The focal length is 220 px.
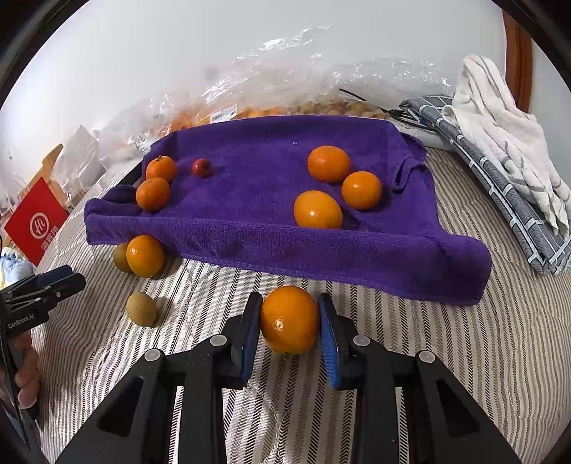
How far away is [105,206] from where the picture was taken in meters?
0.183

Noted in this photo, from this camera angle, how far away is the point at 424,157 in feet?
0.713

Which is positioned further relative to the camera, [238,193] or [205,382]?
[238,193]

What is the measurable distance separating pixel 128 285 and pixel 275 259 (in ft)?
0.449

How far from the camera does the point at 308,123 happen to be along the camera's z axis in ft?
0.829

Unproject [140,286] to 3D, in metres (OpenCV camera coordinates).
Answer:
(-0.126, 0.036, 0.152)

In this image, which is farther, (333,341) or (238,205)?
(238,205)

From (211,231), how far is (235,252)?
0.070 feet

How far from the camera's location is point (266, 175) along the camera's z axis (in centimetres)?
22.0

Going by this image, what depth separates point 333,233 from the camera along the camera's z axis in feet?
0.382

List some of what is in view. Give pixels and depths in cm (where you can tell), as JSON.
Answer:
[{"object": "greenish fruit", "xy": [120, 258], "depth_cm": 14.9}, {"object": "red box", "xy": [34, 221]}, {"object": "small red fruit", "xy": [202, 168], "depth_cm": 22.2}, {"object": "purple towel", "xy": [257, 228], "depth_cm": 12.4}]

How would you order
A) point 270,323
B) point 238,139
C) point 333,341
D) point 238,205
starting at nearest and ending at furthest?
1. point 333,341
2. point 270,323
3. point 238,205
4. point 238,139

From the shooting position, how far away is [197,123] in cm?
33.8

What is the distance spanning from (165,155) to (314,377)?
1.075ft

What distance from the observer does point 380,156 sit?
0.692 ft

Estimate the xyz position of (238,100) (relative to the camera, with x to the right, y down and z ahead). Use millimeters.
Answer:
(-91, -253, 322)

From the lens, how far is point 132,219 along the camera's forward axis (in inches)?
5.91

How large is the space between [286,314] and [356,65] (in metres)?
0.348
